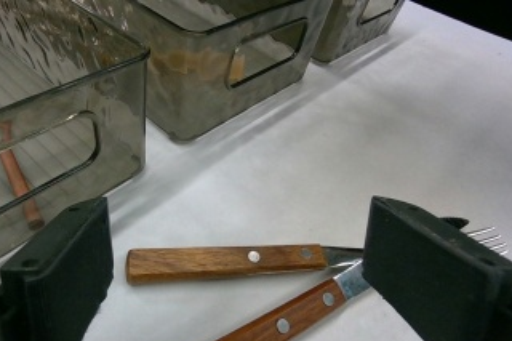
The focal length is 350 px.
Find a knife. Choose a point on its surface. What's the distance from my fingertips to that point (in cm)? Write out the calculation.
Where the fingertips would meet: pixel (240, 215), depth: about 11.4 cm
Knife: pixel (229, 261), depth: about 16.8 cm
Ahead = object depth - fingertip depth = 16.8 - 11.4 = 5.4 cm
Right of the fingertips: about -0.1 cm
Down from the fingertips: about 2.6 cm
Distance = sqrt(ahead^2 + right^2 + down^2) = sqrt(5.4^2 + (-0.1)^2 + 2.6^2) = 6.0 cm
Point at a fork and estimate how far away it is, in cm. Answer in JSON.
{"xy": [272, 328], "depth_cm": 15.0}
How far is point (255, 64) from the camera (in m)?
0.307
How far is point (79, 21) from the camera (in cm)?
18.5
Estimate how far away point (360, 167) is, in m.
0.243
